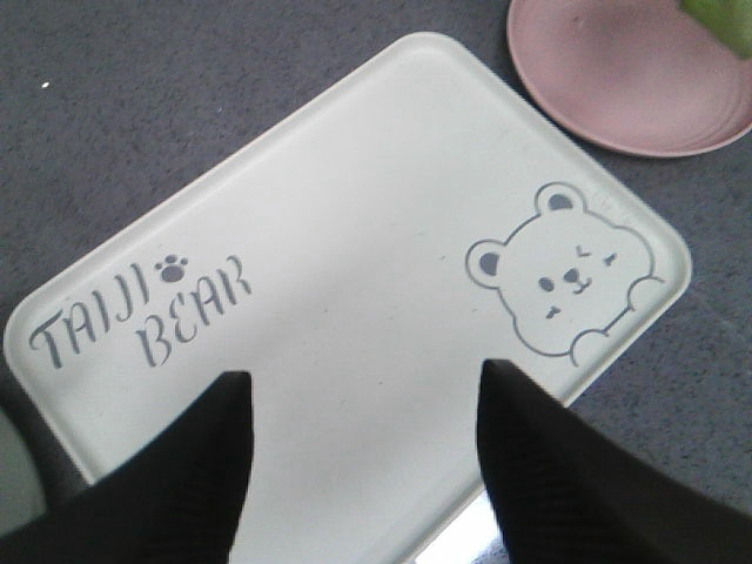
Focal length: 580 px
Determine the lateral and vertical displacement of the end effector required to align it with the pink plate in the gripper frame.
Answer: 208 millimetres to the right and 38 millimetres up
